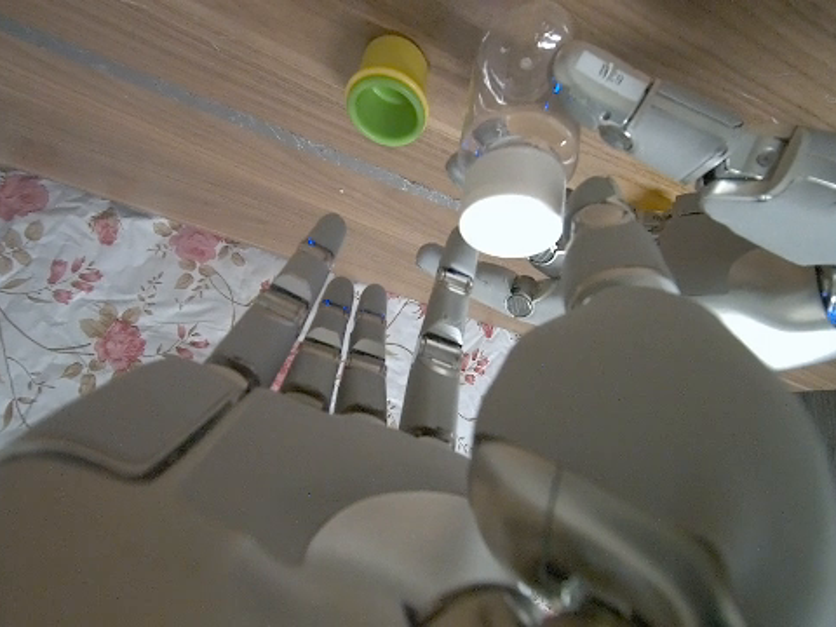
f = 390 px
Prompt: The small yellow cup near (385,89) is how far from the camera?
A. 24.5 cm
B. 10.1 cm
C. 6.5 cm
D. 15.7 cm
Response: A

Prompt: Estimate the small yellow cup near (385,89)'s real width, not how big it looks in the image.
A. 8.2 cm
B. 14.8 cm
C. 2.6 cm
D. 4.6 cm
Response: D

